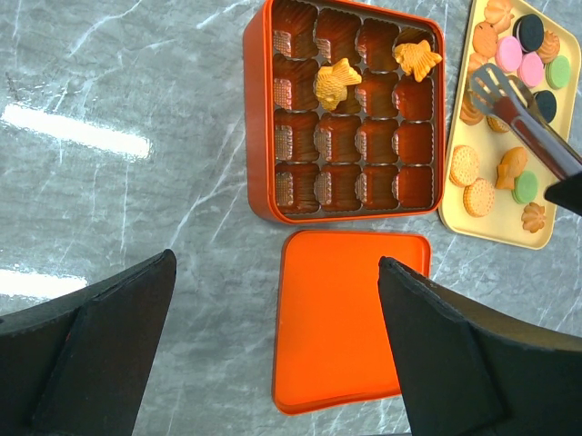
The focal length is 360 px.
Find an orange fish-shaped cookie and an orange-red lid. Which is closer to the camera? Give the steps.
Orange fish-shaped cookie: pixel (338, 76), depth ≈ 30.4 cm
Orange-red lid: pixel (334, 361), depth ≈ 37.7 cm
Depths: 30.4 < 37.7
Closer: orange fish-shaped cookie
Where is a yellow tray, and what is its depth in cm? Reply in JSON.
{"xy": [500, 226], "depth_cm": 47.2}
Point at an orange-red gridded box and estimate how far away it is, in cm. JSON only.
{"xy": [375, 18], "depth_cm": 30.9}
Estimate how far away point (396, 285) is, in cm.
12.5
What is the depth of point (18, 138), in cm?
25.5
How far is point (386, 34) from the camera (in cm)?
33.1
